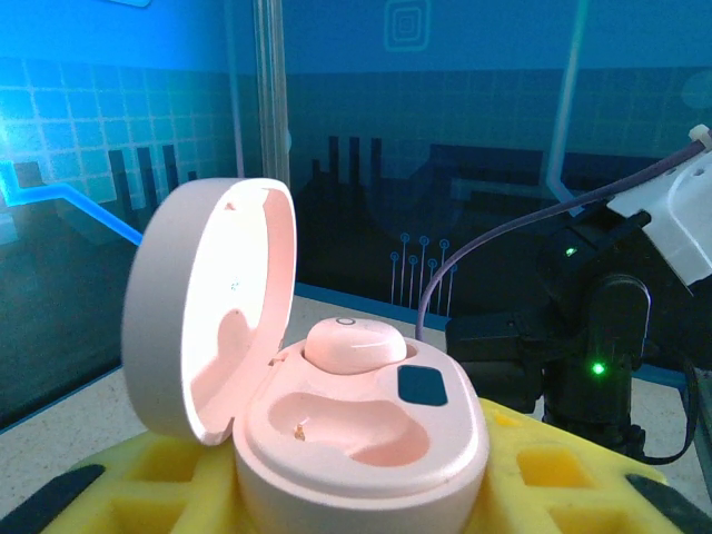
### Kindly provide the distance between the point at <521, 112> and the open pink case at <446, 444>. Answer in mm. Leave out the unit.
662

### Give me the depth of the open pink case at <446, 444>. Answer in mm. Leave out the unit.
59

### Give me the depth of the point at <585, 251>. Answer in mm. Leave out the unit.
263

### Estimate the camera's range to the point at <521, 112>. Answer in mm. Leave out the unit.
628

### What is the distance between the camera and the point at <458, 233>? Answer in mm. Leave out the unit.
728

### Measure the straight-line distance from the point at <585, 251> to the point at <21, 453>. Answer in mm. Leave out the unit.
580

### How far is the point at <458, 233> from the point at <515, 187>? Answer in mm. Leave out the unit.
117

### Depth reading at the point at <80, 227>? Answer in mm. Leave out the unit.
560

